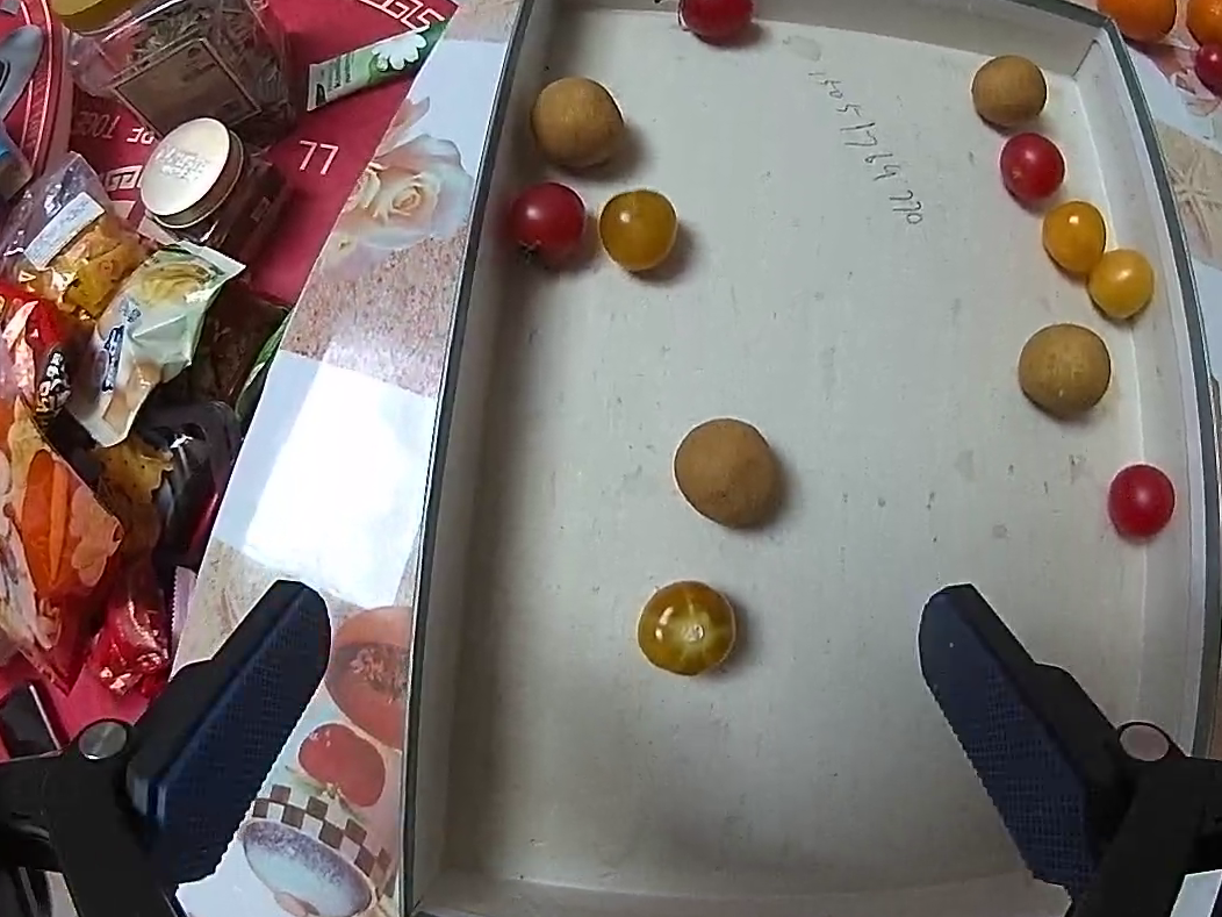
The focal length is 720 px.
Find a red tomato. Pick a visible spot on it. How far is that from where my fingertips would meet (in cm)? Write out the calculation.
Where the fingertips would meet: at (621, 568), depth ≈ 13.1 cm
Red tomato: at (547, 214), depth ≈ 19.0 cm
Forward = object depth − fingertip depth = 19.0 − 13.1 = 5.9 cm
Right of the fingertips ≈ -2.0 cm
Down from the fingertips ≈ -8.0 cm
Total distance = √(forward² + right² + down²) = √(5.9² + (-2.0)² + (-8.0)²) = 10.1 cm
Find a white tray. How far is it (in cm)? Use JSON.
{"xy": [786, 807], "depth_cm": 16.2}
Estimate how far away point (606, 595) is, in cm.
17.9
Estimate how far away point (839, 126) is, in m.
0.216
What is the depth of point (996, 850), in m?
0.154
